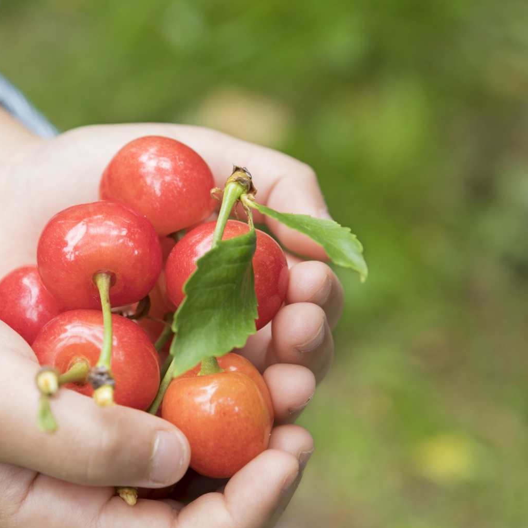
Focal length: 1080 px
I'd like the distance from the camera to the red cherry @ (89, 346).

7.7 in.

